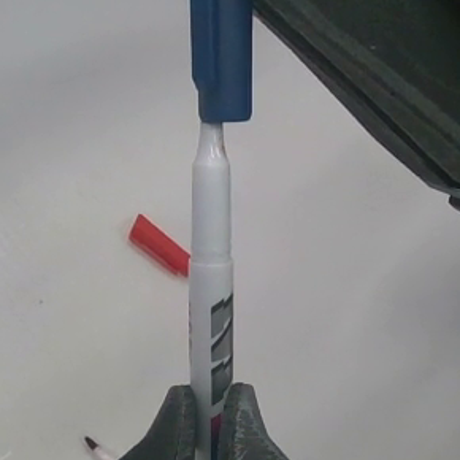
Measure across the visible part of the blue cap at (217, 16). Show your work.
Real size ≈ 1.1 cm
Edge pixels: (190, 17), (250, 15)
Apparent size = √((250 − 190)² + (17 − 15)²) = 60 px
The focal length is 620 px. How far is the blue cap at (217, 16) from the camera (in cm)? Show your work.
Distance = focal length × real size ÷ apparent size = 620 × 1.1 ÷ 60 = 11.4 cm
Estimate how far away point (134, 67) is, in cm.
38.0
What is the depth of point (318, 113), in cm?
44.4
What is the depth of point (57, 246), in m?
0.312
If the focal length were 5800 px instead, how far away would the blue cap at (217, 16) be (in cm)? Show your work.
Distance = focal length × real size ÷ apparent size = 5800 × 1.1 ÷ 60 = 106.3 cm
